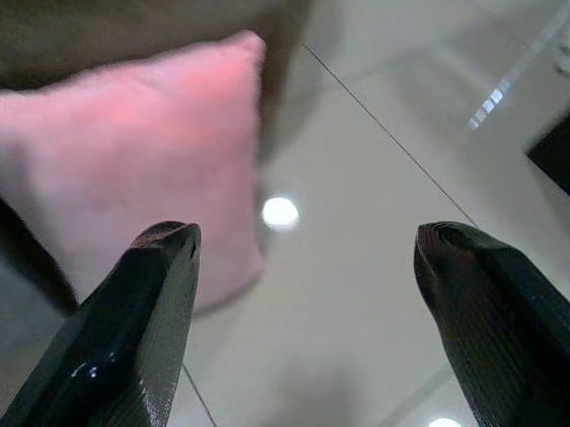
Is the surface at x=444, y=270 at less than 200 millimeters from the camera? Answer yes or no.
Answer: Yes.
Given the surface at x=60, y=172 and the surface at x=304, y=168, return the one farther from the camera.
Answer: The surface at x=304, y=168.
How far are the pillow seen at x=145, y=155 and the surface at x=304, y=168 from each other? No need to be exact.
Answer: 464 millimeters.
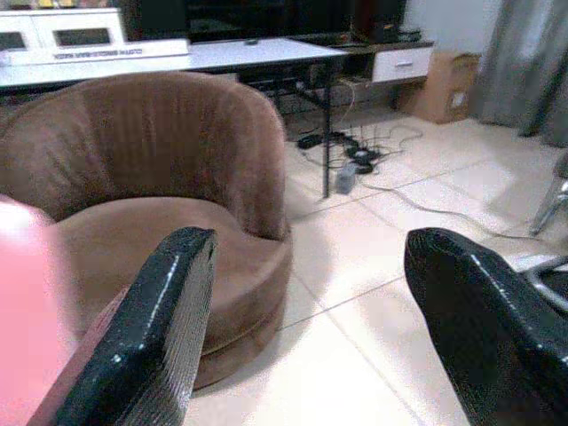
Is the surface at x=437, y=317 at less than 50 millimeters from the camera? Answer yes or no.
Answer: No.
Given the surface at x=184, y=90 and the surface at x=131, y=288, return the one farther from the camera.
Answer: The surface at x=184, y=90.
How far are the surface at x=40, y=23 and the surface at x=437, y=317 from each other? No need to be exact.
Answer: 2043 millimeters.
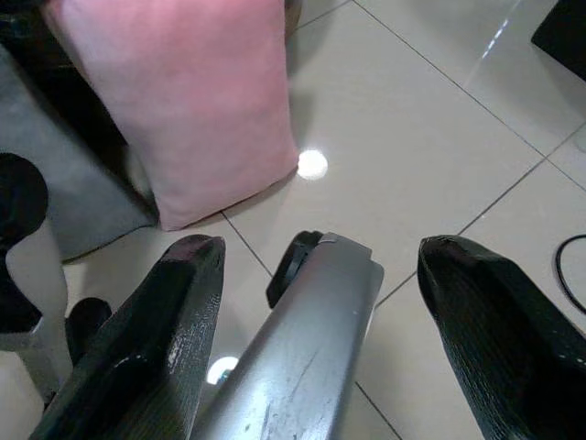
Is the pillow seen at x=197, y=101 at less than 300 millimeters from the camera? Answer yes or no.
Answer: No.
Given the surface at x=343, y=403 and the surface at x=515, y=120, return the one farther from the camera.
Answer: The surface at x=515, y=120.
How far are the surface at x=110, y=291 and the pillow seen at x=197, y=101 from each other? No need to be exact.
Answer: 348 millimeters.
